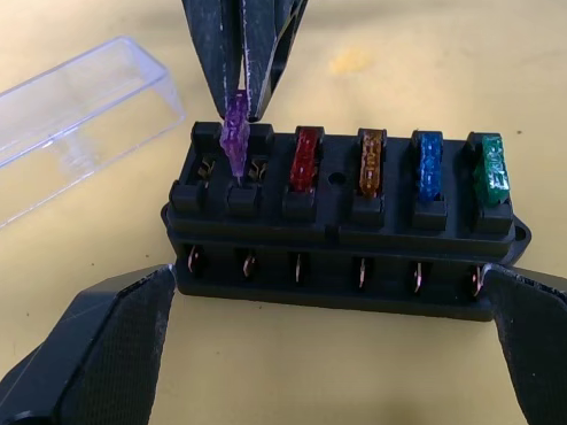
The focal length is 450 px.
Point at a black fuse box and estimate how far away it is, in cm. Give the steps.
Location: (253, 239)
Endpoints: (169, 200), (529, 231)
Size in pixels = √((529 - 169)² + (231 - 200)²) = 361 px
Real size ≈ 10.7 cm
Distance = focal length · real size / size in pixels = 450 · 10.7 / 361 = 13.3 cm
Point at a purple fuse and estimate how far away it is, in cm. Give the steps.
Location: (234, 136)
Endpoints: (230, 164), (241, 90)
Size in pixels = √((241 - 230)² + (164 - 90)²) = 75 px
Real size ≈ 1.9 cm
Distance = focal length · real size / size in pixels = 450 · 1.9 / 75 = 11.4 cm
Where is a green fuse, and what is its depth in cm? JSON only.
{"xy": [491, 176], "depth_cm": 11.5}
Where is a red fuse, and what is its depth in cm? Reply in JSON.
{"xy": [303, 164], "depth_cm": 12.2}
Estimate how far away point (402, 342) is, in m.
0.128
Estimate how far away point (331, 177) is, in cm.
12.7
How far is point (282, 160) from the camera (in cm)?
13.0
